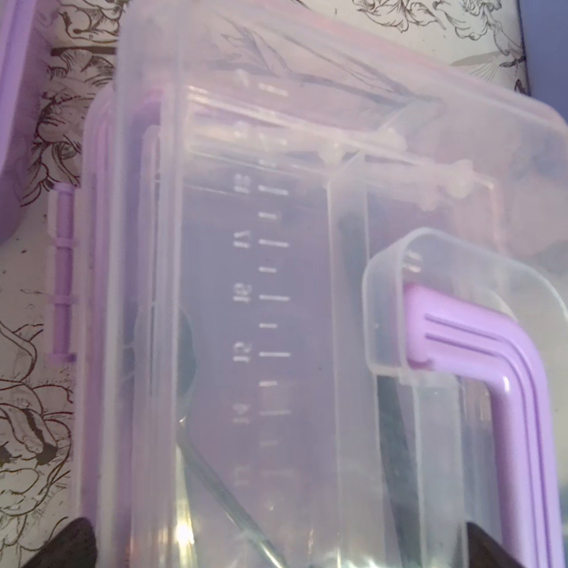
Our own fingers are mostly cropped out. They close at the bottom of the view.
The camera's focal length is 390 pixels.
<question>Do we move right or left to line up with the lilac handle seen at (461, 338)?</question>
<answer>The answer is right.</answer>
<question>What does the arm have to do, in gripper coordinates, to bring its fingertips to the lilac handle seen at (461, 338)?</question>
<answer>Move the gripper 4.7 cm right, 3.8 cm up and 2.7 cm forward.</answer>
